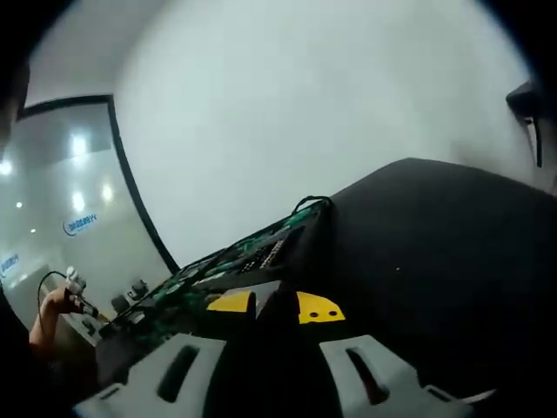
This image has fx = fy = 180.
Prompt: Which is further into the scene, the spot at column 380, row 152 or the spot at column 150, row 281?
[1] the spot at column 380, row 152
[2] the spot at column 150, row 281
Response: [2]

Prompt: Which is further into the scene, the spot at column 323, row 120 or the spot at column 268, row 302?
[1] the spot at column 268, row 302
[2] the spot at column 323, row 120
Response: [2]

Prompt: In this image, is the spot at column 358, row 110 over 0.79 m away from the camera?
[1] No
[2] Yes
Response: [1]

Prompt: What depth does the camera see the spot at column 306, row 158 at?
[1] 0.55 m
[2] 1.14 m
[3] 2.37 m
Response: [1]

Prompt: Distance, the spot at column 306, row 158 to the spot at column 319, row 155?
[1] 0.04 m
[2] 0.06 m
[3] 0.03 m
[4] 0.02 m
Response: [1]

Prompt: how far away is the spot at column 380, row 152 from the spot at column 358, row 110
[1] 0.07 m
[2] 0.14 m
[3] 0.03 m
Response: [2]

Prompt: Depth estimate for the spot at column 319, row 155, please.
[1] 0.87 m
[2] 0.53 m
Response: [2]

